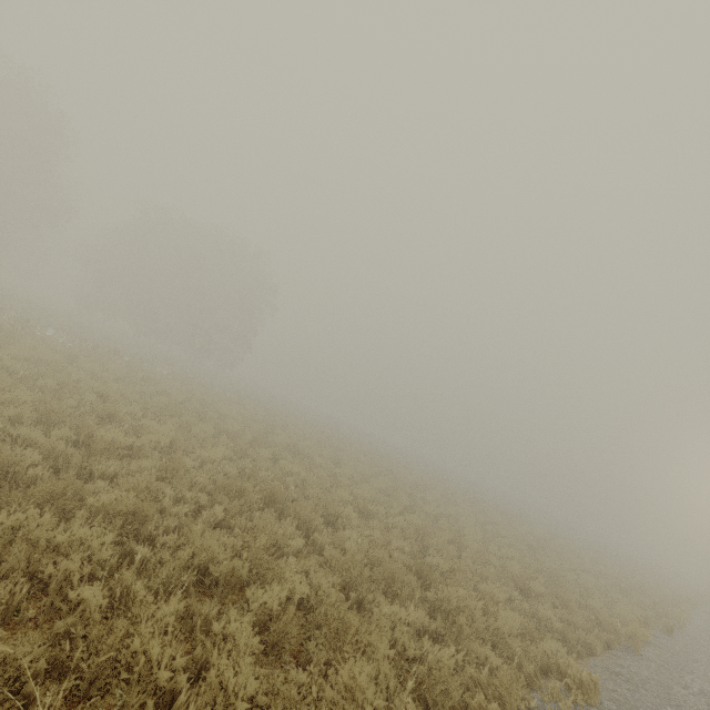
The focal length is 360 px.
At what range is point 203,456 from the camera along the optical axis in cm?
930

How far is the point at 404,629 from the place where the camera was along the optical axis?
545 cm

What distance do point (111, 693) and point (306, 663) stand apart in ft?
6.91

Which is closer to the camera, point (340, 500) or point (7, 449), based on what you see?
point (7, 449)

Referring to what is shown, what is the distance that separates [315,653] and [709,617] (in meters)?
28.0

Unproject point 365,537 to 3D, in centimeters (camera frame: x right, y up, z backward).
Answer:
(27, -464, -903)

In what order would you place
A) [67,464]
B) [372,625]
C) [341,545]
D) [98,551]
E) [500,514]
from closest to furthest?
[98,551], [372,625], [67,464], [341,545], [500,514]

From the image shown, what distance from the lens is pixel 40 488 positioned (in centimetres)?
436

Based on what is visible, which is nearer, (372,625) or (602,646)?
(372,625)

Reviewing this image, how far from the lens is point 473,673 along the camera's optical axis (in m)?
4.90

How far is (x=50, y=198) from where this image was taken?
32.8 meters

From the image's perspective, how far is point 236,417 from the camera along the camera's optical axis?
17.7 metres

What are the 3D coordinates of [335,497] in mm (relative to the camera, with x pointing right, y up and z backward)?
(-593, -4358, -10852)

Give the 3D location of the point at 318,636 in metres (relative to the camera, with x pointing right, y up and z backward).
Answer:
(-0.46, -3.59, -4.53)

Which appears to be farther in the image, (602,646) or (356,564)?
(602,646)

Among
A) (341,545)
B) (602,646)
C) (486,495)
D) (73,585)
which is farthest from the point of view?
(486,495)

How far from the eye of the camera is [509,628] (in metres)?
6.89

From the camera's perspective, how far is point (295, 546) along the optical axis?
6805mm

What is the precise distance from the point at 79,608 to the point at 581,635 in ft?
32.9
